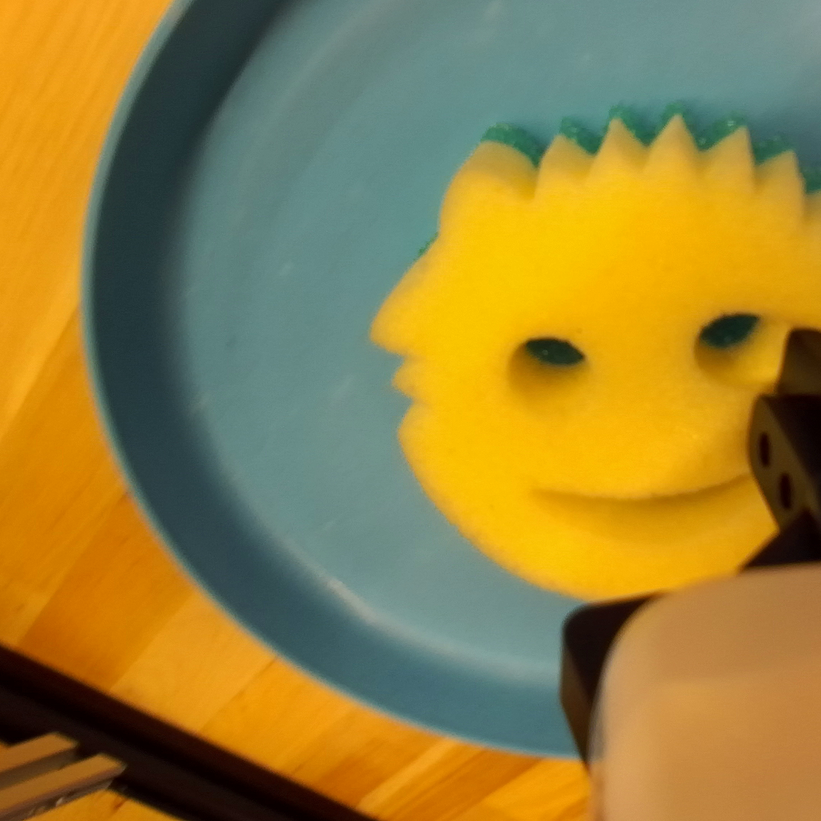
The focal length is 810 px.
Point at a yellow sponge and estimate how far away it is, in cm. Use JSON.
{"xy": [623, 278], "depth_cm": 14.5}
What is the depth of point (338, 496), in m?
0.233
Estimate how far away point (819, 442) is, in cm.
12.9
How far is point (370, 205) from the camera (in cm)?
18.4
